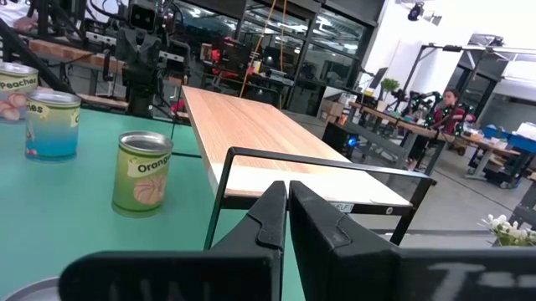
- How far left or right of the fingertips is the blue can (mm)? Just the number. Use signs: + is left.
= +325
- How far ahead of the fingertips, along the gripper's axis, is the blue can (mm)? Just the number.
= 288
